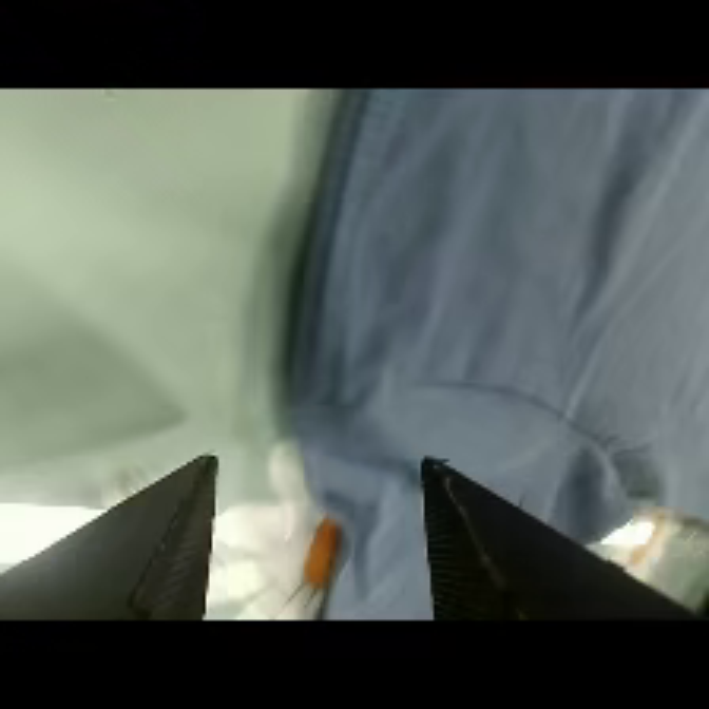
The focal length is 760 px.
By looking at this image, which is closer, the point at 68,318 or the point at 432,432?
the point at 68,318

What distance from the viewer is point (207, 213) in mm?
156

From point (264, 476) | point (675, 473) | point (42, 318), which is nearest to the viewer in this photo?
point (42, 318)

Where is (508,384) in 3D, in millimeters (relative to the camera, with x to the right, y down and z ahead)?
(63, 6, 268)

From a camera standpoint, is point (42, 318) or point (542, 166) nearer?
point (42, 318)

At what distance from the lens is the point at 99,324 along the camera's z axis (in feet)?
0.497

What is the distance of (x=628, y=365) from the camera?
1.085ft

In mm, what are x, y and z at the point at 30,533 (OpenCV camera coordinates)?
(-64, 36, 162)

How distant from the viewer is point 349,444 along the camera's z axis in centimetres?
22.2

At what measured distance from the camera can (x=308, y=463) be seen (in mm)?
213

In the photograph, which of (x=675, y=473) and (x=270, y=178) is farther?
(x=675, y=473)

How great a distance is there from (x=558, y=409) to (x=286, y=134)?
18.8 cm

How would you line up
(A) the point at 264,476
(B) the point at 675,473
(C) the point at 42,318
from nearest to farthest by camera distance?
(C) the point at 42,318 → (A) the point at 264,476 → (B) the point at 675,473

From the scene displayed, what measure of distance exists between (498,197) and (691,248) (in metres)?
0.142

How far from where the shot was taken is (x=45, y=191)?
133mm

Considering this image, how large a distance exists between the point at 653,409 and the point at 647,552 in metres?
0.148

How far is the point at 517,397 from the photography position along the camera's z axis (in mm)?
277

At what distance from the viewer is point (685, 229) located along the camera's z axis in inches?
11.98

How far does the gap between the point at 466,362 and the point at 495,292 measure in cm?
2.4

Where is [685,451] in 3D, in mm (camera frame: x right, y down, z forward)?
(204, 48, 436)

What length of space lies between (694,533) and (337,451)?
1.367ft

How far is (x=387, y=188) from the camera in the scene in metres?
0.187

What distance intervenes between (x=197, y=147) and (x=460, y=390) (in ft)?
0.433
